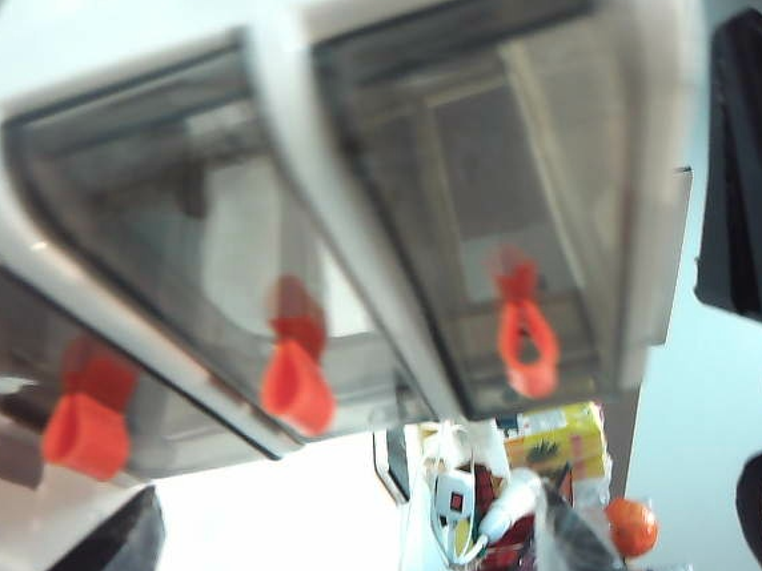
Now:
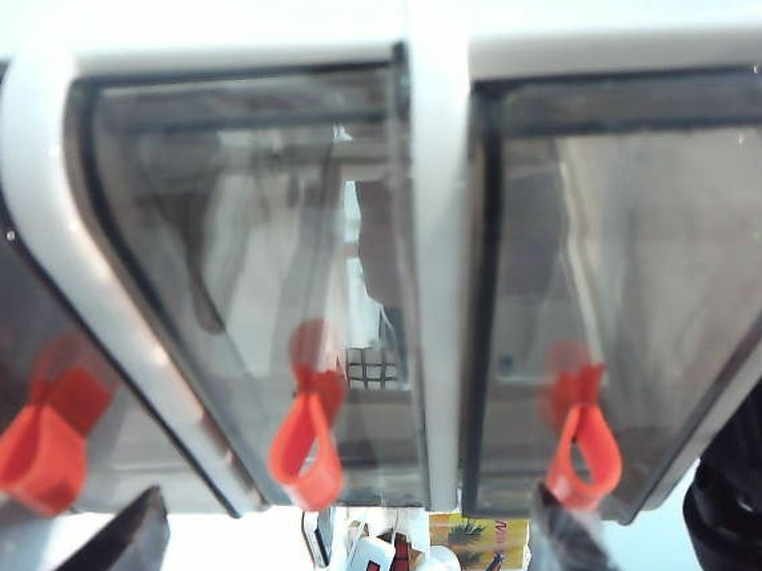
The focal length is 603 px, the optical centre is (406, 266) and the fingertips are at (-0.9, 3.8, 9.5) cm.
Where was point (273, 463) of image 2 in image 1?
[267, 400]
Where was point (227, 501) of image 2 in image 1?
[260, 446]
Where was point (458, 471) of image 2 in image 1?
[445, 382]
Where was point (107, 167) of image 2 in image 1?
[48, 189]
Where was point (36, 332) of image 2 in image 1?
[54, 336]
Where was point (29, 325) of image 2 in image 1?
[46, 332]
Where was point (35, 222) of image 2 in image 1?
[5, 247]
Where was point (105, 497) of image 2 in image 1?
[167, 464]
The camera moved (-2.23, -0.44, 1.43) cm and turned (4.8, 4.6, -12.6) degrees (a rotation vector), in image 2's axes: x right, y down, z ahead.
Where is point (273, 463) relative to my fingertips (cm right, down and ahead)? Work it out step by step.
Match in image 1: (267, 400)
Lens distortion: small
Corrected for the turn = (267, 400) rotated by (-4.8, -4.6, 12.6) degrees = (179, 417)
Disparity in x = 179 - 273 = -94 px
Pixels from centre = 179 - 406 = -227 px
Depth = (focal length * move right - pixels from centre * move ahead) / disparity = (603 * (-2.23) - (-227) * 1.43) / (-94) = (-1344.69 - (-324.61)) / (-94) = -1020.08 / (-94) = 10.9 cm
Right of the camera = (x - centre x) * depth / focal length = (273 - 406) * 10.9 / 603 = -2.4 cm
Down from the camera = (y - centre y) * depth / focal length = (463 - 266) * 10.9 / 603 = 3.6 cm
Offset = (right, down, depth) - fingertips = (-2.4, 3.6, 10.9) - (-0.9, 3.8, 9.5) = (-1.5, -0.2, 1.4) cm
Between the fingers? maybe
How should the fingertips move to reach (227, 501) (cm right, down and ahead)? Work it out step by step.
Match in image 1: (260, 446)
Lens distortion: small
Corrected for the turn = (260, 446) rotated by (-4.8, -4.6, 12.6) degrees = (159, 464)
Disparity in x = 159 - 227 = -68 px
Pixels from centre = 159 - 406 = -247 px
Depth = (focal length * move right - pixels from centre * move ahead) / disparity = (603 * (-2.23) - (-247) * 1.43) / (-68) = (-1344.69 - (-353.21)) / (-68) = -991.48 / (-68) = 14.6 cm
Right of the camera = (x - centre x) * depth / focal length = (227 - 406) * 14.6 / 603 = -4.3 cm
Down from the camera = (y - centre y) * depth / focal length = (501 - 266) * 14.6 / 603 = 5.7 cm
Offset = (right, down, depth) - fingertips = (-4.3, 5.7, 14.6) - (-0.9, 3.8, 9.5) = (-3.4, 1.9, 5.1) cm
Between the fingers? no
